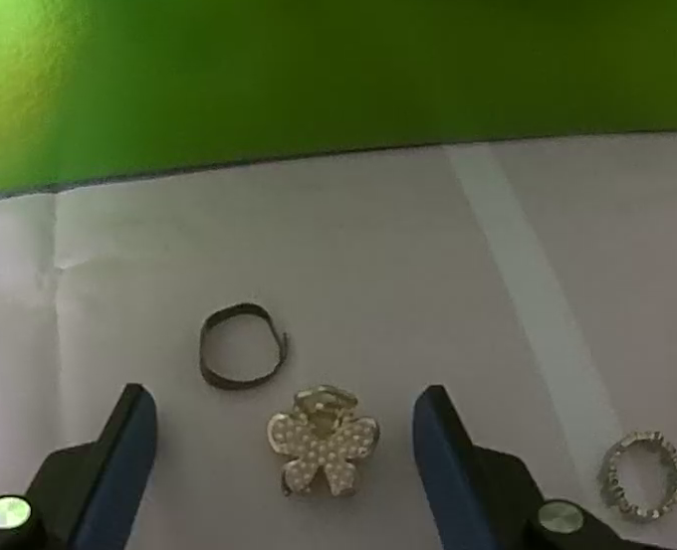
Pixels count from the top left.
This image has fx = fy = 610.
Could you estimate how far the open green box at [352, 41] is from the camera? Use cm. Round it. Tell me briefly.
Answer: I'd estimate 14 cm.
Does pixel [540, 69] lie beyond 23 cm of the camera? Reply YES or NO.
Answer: NO
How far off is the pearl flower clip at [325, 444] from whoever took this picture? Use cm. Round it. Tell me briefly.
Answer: The pearl flower clip at [325, 444] sits about 12 cm away.
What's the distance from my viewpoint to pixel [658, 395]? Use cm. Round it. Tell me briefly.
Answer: About 14 cm from the camera.
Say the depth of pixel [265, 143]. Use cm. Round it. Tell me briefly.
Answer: That's 16 cm.
